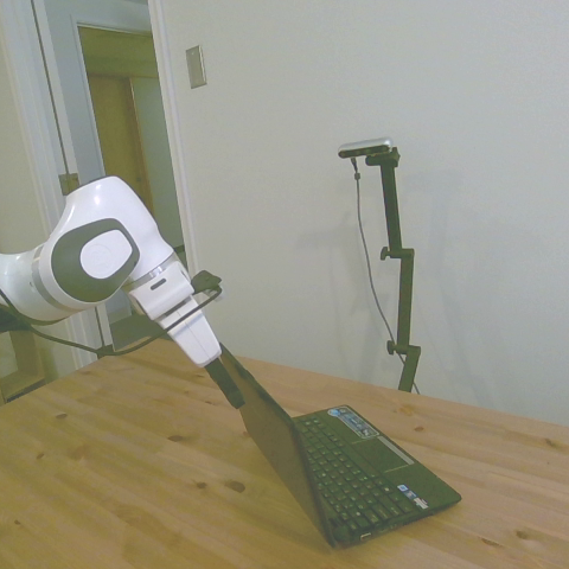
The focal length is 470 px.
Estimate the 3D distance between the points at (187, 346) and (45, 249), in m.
0.195
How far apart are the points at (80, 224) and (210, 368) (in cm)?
24.1
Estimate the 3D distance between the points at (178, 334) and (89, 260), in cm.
13.4
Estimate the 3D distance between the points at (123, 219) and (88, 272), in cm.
9.3
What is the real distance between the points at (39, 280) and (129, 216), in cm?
13.0
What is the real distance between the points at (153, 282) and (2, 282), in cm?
18.0
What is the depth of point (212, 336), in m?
0.559
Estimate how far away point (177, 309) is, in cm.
56.0
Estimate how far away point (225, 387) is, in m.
0.623
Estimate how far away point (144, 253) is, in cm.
58.0
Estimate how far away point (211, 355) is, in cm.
56.2
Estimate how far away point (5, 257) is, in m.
0.576
